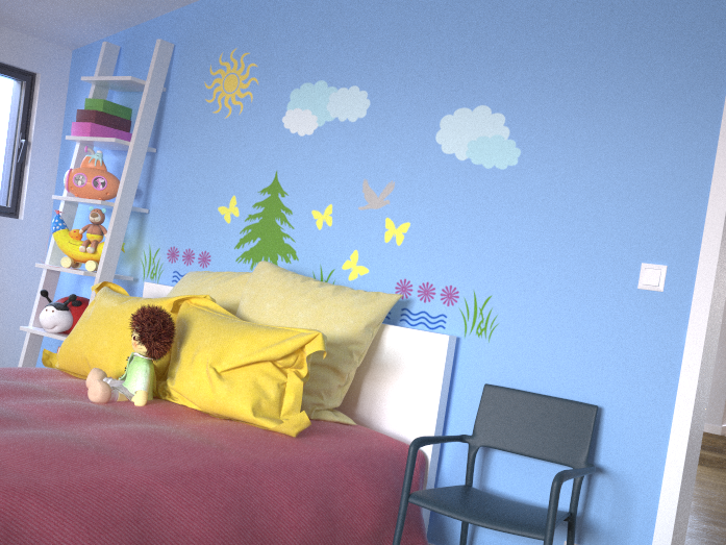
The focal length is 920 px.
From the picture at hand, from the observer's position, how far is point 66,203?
4199mm

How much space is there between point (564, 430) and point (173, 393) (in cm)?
124

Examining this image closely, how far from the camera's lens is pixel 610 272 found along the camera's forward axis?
288cm

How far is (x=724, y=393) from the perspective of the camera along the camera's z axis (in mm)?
8543

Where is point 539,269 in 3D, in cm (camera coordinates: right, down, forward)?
(58, -1, 302)

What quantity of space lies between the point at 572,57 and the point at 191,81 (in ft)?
5.80

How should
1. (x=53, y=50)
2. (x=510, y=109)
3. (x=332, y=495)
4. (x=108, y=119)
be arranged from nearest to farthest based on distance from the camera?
(x=332, y=495)
(x=510, y=109)
(x=108, y=119)
(x=53, y=50)

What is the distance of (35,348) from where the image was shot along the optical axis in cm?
414

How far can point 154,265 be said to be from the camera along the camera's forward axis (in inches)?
162

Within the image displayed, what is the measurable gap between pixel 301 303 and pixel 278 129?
35.2 inches

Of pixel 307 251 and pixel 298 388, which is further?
pixel 307 251

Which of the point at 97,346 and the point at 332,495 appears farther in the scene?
the point at 97,346

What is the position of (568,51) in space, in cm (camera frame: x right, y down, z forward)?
(67, -72, 304)

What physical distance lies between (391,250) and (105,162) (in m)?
1.69

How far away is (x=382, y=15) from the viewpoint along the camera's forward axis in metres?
3.50

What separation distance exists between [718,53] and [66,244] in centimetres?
271

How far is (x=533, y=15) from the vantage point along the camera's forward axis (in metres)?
3.12

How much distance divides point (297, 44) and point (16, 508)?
7.78ft

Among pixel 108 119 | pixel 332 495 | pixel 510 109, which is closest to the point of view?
pixel 332 495

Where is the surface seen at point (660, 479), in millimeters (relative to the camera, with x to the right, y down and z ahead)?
(897, 623, 2719)

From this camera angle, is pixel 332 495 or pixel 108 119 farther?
pixel 108 119

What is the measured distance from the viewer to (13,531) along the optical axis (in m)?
1.81

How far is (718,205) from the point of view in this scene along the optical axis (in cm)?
269
